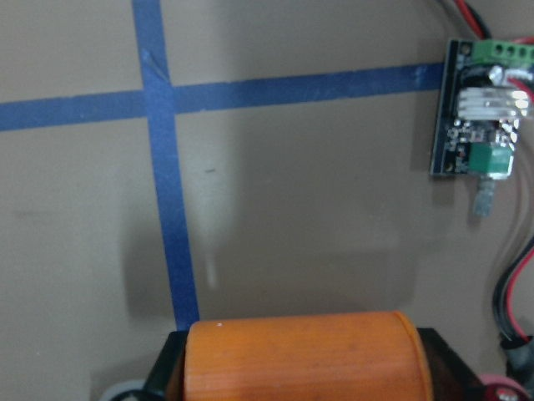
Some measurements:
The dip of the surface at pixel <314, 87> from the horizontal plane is 0°.
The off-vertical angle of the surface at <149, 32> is 90°.
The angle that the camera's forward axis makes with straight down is 11°.
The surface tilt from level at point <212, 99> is 0°.
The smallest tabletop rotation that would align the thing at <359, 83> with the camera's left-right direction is 6°.
